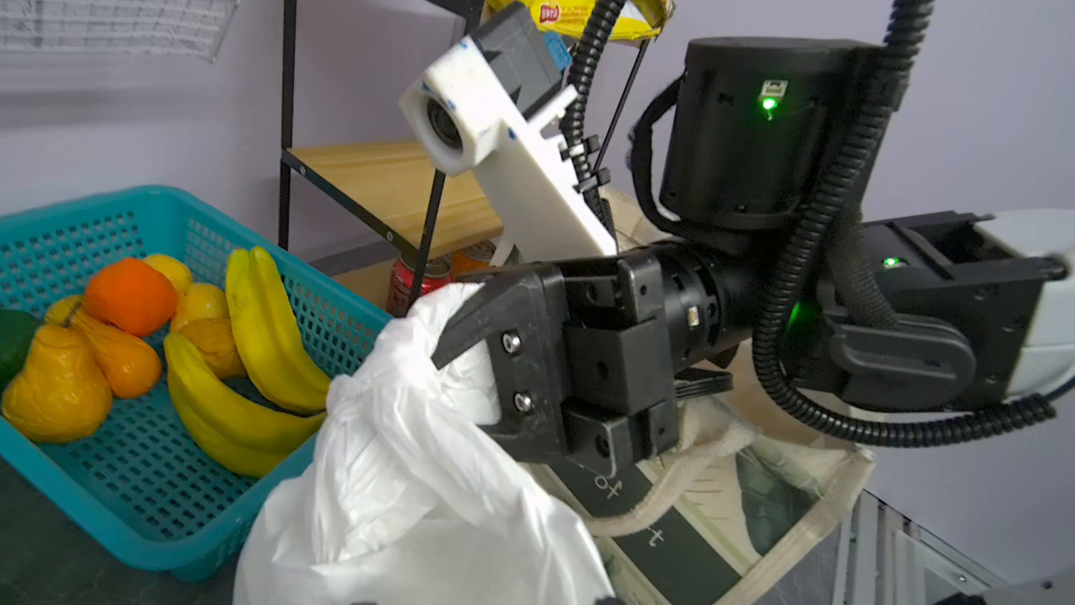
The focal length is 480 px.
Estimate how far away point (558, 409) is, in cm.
17.2
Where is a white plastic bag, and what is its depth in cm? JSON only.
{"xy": [412, 522], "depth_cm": 13.8}
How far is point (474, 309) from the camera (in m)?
0.16
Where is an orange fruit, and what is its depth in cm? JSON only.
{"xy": [128, 297], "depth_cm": 42.1}
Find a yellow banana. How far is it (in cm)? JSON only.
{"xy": [289, 379], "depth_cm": 44.0}
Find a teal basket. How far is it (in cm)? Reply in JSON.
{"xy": [132, 480], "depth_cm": 37.9}
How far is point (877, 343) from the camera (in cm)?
17.8
